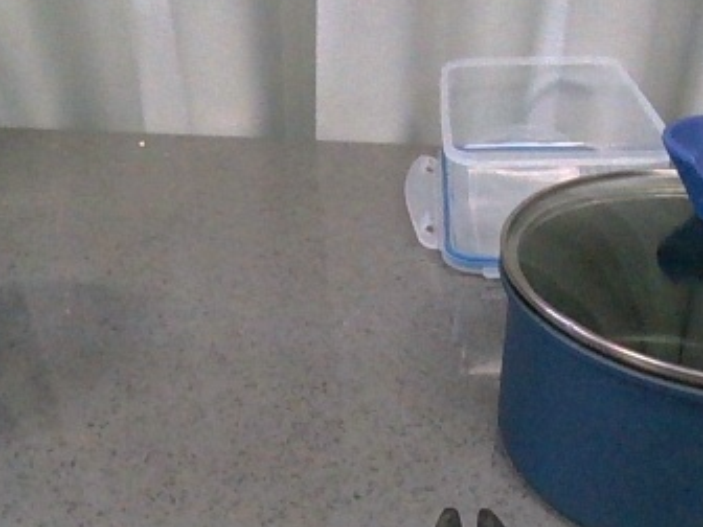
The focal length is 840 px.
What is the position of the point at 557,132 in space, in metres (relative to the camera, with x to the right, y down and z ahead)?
(0.162, -0.101, 0.661)

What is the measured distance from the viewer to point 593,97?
644 millimetres

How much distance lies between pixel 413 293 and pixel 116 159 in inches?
12.13

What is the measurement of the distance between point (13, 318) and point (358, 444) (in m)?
0.215

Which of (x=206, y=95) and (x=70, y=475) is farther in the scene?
(x=206, y=95)

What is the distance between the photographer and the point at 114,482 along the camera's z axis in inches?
13.22

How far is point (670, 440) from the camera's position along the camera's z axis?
0.853 feet

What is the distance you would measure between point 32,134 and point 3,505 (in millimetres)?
463

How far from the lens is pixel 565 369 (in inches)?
11.02

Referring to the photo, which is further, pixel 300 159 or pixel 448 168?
pixel 300 159

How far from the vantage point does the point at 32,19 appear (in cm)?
68.8

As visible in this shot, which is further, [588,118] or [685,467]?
[588,118]

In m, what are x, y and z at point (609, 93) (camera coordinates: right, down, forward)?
(0.195, -0.128, 0.636)

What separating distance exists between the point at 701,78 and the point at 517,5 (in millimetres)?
153

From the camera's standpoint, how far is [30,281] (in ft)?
1.613

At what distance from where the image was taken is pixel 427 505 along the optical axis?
32.1cm

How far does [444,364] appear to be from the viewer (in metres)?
0.407

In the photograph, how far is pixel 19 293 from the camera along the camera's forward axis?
0.479 metres

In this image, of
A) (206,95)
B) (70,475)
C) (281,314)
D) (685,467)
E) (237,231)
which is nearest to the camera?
(685,467)

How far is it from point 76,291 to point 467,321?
0.222m

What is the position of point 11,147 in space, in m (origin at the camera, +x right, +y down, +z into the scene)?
(-0.277, -0.093, 0.698)

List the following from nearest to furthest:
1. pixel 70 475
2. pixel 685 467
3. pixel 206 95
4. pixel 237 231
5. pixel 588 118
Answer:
1. pixel 685 467
2. pixel 70 475
3. pixel 237 231
4. pixel 588 118
5. pixel 206 95

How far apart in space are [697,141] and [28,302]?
1.161 ft
